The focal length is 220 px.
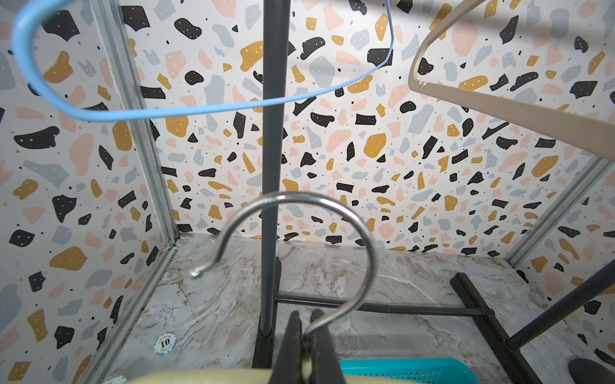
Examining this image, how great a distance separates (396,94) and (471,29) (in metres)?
0.167

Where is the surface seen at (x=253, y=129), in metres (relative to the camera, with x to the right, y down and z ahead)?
(-0.120, -0.156, 0.509)

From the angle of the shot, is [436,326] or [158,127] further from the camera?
[436,326]

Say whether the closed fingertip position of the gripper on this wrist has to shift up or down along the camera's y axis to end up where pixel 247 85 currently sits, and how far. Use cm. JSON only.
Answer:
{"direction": "up", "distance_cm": 27.9}

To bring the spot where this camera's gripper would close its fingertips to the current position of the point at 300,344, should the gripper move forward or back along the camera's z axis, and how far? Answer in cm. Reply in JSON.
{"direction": "back", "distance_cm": 2.2}

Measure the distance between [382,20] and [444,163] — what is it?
36.0 cm

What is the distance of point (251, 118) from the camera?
495mm

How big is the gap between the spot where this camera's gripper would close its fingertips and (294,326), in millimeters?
16

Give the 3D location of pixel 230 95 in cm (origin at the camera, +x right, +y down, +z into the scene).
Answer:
(-15.9, -21.1, 46.6)

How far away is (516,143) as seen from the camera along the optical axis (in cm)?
55.3

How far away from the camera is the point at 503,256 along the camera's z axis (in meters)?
0.776

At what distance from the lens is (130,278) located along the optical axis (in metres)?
0.555

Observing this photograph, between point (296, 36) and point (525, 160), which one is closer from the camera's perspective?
point (296, 36)

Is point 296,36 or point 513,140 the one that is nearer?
point 296,36

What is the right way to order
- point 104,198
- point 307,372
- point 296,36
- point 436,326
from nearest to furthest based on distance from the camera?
point 307,372 → point 296,36 → point 104,198 → point 436,326

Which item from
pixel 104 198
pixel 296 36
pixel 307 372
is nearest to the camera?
pixel 307 372

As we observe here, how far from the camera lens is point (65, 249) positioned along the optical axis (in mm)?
392

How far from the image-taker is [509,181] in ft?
2.008

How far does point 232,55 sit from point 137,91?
21.4 centimetres

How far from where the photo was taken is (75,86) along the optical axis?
37.8cm

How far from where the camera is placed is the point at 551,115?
0.148 metres

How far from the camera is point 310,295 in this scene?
56.8 centimetres

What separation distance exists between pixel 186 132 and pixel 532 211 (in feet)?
3.331

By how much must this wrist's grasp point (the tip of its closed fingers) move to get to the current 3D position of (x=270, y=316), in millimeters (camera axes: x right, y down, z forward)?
(-64, 157, 312)

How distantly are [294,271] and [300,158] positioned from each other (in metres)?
0.301

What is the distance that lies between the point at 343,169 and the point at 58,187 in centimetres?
57.4

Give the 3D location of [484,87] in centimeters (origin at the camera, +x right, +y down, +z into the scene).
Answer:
(40.5, -23.7, 48.3)
